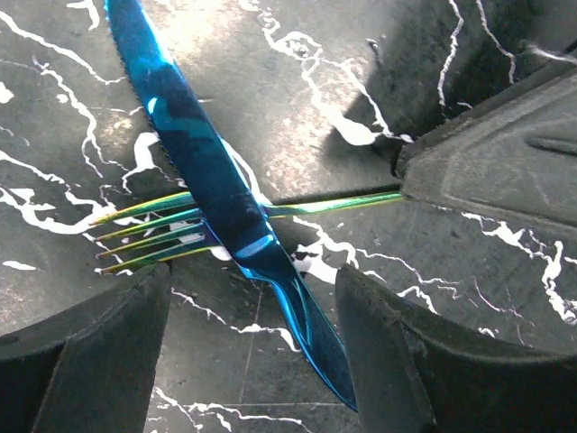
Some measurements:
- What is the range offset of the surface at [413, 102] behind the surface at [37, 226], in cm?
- About 3.1cm.
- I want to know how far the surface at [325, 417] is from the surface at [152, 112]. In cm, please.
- Estimated: 16.3cm.
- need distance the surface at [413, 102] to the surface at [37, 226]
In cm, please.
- approx 15.0cm
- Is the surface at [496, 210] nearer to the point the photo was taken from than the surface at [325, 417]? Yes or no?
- Yes
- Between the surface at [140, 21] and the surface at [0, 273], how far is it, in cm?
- It comes to 10.0cm.
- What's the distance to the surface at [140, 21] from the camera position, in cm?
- The depth is 12.2cm.
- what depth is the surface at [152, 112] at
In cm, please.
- About 13.0cm from the camera.
